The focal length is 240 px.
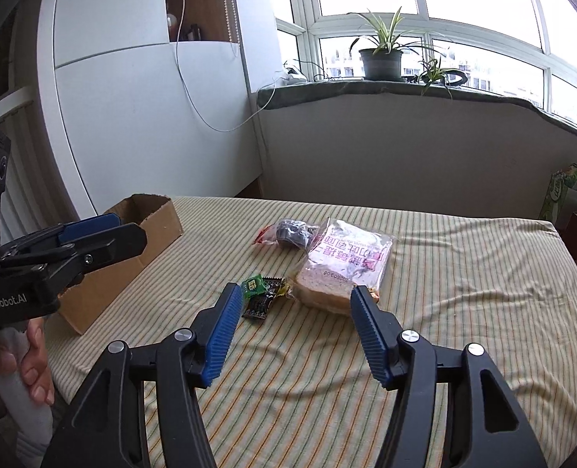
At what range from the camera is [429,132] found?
54.9 centimetres

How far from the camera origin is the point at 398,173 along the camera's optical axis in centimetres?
66.2

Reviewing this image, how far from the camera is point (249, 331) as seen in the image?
20.9 centimetres

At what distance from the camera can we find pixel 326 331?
0.652 feet

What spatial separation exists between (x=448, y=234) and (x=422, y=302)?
12.8 cm

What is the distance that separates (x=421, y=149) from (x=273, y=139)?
492mm

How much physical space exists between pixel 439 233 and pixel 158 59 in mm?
660

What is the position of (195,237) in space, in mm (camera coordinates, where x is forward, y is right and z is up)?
(357, -147, -6)

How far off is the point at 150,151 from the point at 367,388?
56.4cm

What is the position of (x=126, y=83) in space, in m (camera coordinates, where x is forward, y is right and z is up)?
(0.335, -0.342, 0.310)

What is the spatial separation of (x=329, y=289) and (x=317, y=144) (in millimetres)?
632

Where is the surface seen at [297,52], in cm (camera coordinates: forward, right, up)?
(110.3, 4.4, 106.9)

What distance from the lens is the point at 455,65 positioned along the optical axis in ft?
2.735

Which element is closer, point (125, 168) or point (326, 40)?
point (125, 168)

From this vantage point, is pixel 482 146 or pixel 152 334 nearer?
pixel 152 334

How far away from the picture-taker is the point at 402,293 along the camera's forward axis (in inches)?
8.54

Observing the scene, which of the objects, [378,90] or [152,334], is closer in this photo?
[152,334]

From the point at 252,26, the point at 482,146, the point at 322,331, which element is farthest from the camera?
the point at 252,26

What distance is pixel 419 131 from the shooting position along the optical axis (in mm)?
565

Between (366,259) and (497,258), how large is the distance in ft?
0.620

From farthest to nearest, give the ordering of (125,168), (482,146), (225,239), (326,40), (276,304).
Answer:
(326,40)
(482,146)
(125,168)
(225,239)
(276,304)

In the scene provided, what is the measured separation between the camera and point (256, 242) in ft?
0.996

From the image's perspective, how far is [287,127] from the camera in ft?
2.420
